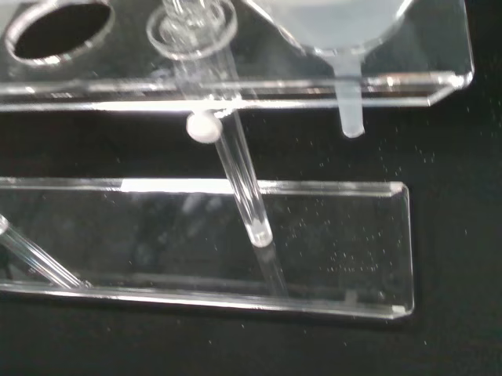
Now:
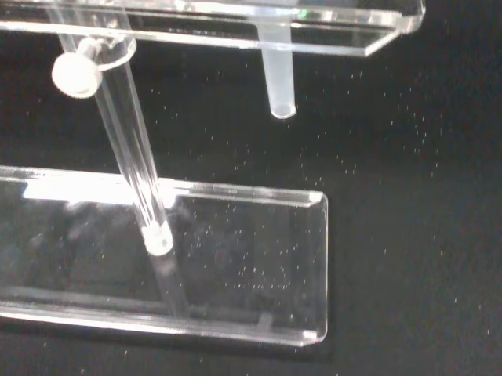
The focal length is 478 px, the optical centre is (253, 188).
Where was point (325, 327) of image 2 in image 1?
[412, 302]
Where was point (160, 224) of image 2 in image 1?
[261, 221]
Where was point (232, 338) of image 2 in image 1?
[329, 313]
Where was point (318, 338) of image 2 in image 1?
[406, 312]
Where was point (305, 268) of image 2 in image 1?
[390, 251]
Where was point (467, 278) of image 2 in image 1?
out of view
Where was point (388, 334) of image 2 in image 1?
[471, 306]
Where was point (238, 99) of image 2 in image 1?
hidden
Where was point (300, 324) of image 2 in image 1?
[389, 300]
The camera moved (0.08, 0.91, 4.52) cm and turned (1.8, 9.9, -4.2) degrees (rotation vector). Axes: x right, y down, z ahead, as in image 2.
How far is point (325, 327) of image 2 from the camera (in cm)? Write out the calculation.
Same point in image 1: (412, 302)
Lens distortion: small
Without the rotation = (412, 302) rotated by (-1.8, -9.9, 4.2) degrees = (317, 321)
Parallax in x = 317 - 325 = -8 px, too small to triangulate
Depth ≈ 25.9 cm
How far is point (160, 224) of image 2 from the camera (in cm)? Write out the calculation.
Same point in image 1: (261, 221)
Lens distortion: small
Without the rotation = (261, 221) rotated by (-1.8, -9.9, 4.2) degrees = (175, 234)
Parallax in x = 175 - 160 = 15 px
Pixels from centre = 175 - 253 = -78 px
Depth = (focal length × move right - pixels from centre × move ahead) / parallax = (478 × 0.08 - (-78) × 4.52) / 15 = (38.24 - (-352.56)) / 15 = 390.8 / 15 = 26.1 cm
